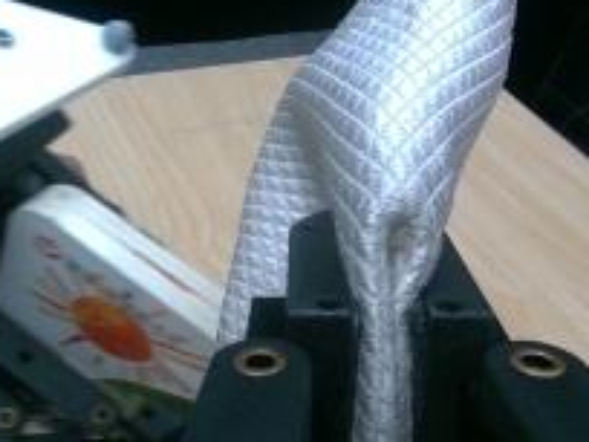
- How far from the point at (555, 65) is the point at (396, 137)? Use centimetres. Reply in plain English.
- Roughly 154.1 cm.
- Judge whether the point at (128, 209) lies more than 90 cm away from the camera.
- no
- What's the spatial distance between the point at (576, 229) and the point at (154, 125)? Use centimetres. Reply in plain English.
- I get 32.6 cm.
